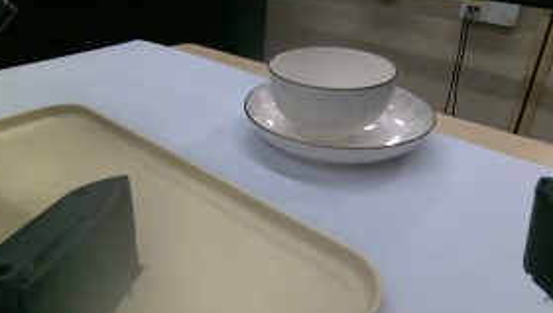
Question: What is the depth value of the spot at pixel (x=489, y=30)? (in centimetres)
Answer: 137.1

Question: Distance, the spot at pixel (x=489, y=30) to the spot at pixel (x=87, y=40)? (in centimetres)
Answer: 119.3

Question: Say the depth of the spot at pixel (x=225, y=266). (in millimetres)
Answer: 259

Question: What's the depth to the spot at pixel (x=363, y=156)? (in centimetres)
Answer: 34.5

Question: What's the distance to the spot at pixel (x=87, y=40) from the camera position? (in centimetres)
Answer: 94.9

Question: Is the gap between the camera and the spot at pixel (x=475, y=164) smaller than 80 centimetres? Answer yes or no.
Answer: yes

